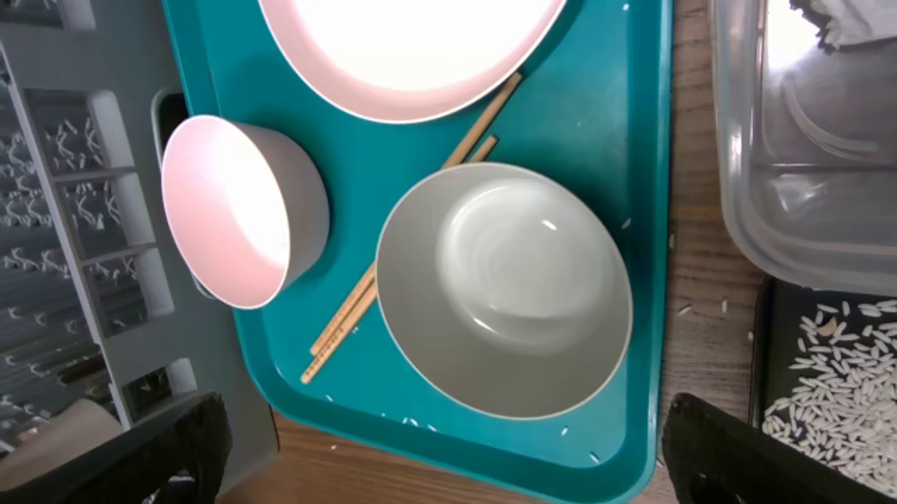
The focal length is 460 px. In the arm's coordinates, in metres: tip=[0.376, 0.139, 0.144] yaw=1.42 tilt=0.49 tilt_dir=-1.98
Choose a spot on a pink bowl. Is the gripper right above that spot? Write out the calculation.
Pink bowl: at (400, 58)
Where the gripper would land: (584, 242)
Error right in the picture: about -0.103 m
Error up in the picture: about 0.085 m
Picture right, in the arm's axes = (cos(yaw), sin(yaw)) = (cos(1.42), sin(1.42)) = (0.150, 0.989)
Picture up, in the arm's axes = (-sin(yaw), cos(yaw)) = (-0.989, 0.150)
Move = error right * picture right + error up * picture up = -0.103 * (0.150, 0.989) + 0.085 * (-0.989, 0.150) = (-0.100, -0.089) m
Target = tip + move = (0.376, 0.139) + (-0.100, -0.089) = (0.276, 0.050) m
Length of the move = sqrt((-0.100)^2 + (-0.089)^2) = 0.134 m
Lined up (within 0.02 m)? 0.134 >= 0.02, so no
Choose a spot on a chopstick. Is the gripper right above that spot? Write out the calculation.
Chopstick: at (359, 300)
Where the gripper would land: (584, 242)
Error right in the picture: about -0.141 m
Error up in the picture: about -0.062 m
Picture right, in the arm's axes = (cos(yaw), sin(yaw)) = (cos(1.42), sin(1.42)) = (0.150, 0.989)
Picture up, in the arm's axes = (-sin(yaw), cos(yaw)) = (-0.989, 0.150)
Move = error right * picture right + error up * picture up = -0.141 * (0.150, 0.989) + (-0.062) * (-0.989, 0.150) = (0.040, -0.149) m
Target = tip + move = (0.376, 0.139) + (0.040, -0.149) = (0.416, -0.010) m
Length of the move = sqrt(0.040^2 + (-0.149)^2) = 0.154 m
Lined up (within 0.02 m)? 0.154 >= 0.02, so no
